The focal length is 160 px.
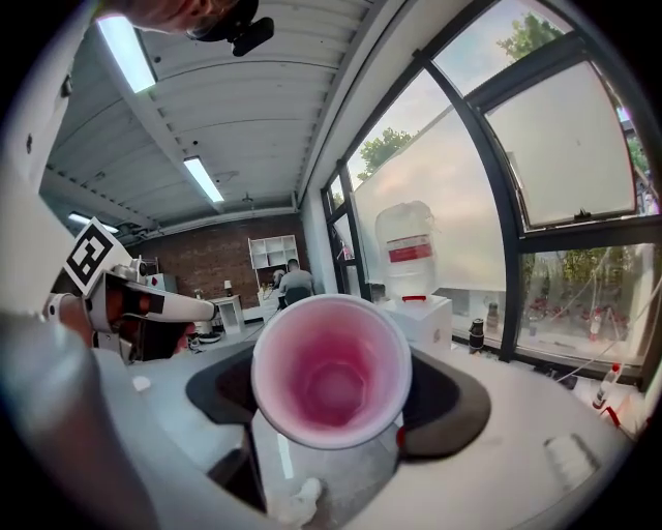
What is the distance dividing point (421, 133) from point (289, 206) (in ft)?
10.51

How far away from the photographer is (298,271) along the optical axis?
8.750 ft

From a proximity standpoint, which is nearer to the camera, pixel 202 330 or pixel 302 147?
pixel 302 147

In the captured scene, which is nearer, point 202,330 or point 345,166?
point 345,166

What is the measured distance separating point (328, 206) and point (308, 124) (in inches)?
59.29

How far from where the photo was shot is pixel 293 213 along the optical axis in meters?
3.77

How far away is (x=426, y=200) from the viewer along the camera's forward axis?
1067 mm

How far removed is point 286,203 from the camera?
12.285 ft

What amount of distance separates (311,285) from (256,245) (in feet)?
5.46

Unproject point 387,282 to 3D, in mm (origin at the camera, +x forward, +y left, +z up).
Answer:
(738, -278, -85)

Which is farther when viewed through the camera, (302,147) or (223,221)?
(223,221)

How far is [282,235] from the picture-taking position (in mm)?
3658

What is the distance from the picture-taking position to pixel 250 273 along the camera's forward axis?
11.167 feet

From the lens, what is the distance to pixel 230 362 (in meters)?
0.07

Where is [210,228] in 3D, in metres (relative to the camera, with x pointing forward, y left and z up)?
(3.106, 2.850, 0.869)

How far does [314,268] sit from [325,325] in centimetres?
335.3

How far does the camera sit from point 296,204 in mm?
3554

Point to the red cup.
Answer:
[331, 370]
